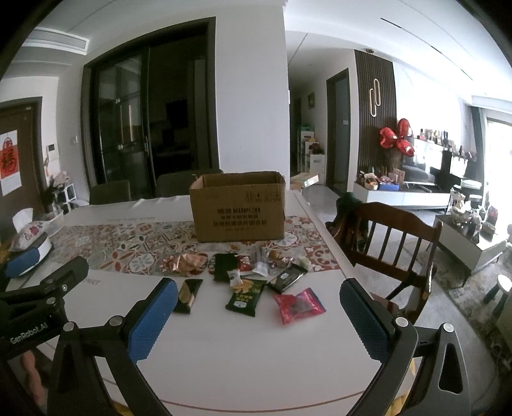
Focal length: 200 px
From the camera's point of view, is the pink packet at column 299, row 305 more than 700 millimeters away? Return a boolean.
False

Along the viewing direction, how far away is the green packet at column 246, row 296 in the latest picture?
324 millimeters

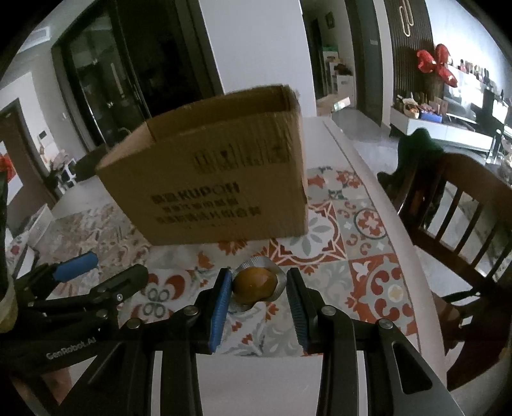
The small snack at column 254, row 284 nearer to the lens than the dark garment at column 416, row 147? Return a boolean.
True

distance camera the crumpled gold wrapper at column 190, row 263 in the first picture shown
380 millimeters

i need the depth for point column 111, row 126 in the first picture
1449 millimeters

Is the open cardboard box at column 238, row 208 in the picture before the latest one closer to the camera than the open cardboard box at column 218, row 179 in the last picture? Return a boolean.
False

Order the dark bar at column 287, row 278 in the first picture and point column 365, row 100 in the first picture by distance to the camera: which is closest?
The dark bar at column 287, row 278 in the first picture

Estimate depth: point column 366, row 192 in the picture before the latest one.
2171 millimeters

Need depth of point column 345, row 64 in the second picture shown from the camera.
2389 millimeters

